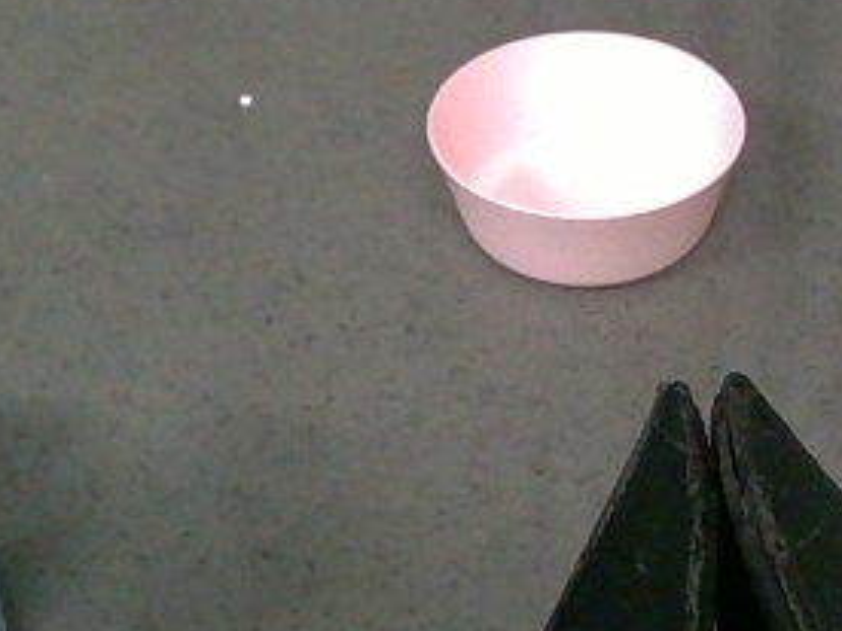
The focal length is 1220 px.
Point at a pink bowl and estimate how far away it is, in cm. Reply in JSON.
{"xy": [587, 147], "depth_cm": 51.4}
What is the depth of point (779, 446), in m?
0.088
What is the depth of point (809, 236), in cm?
47.9
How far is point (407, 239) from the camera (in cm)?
47.5
